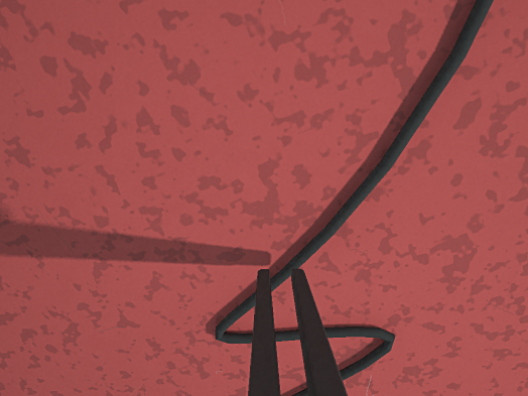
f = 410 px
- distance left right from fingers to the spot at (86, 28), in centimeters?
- Left: 5.4 centimeters.
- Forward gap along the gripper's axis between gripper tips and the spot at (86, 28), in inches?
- About 0.4 inches.
